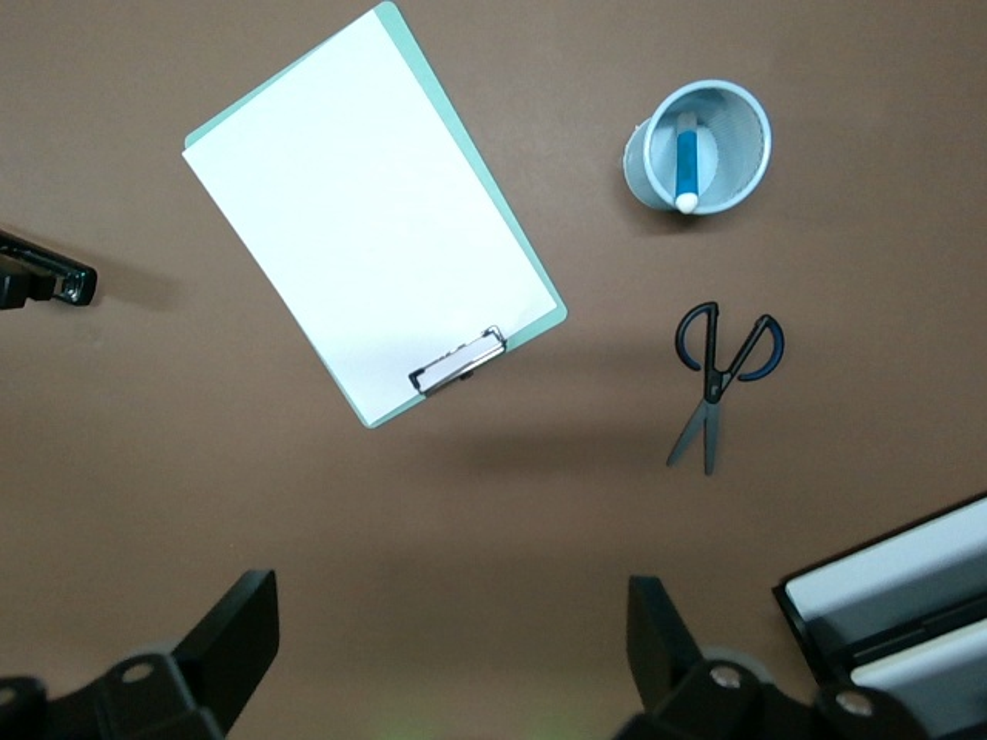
Aligning the TCP with the clipboard near (347,173) requires a shift to the left.
For alignment with the blue marker, the direction of travel is right.
The gap between the jaw tips and the scissors is about 17 inches.
In the gripper's frame, the clipboard near (347,173) sits relative to its pointing line, up or down, at 8 inches up.
From the lens, the blue marker is about 18 inches away.
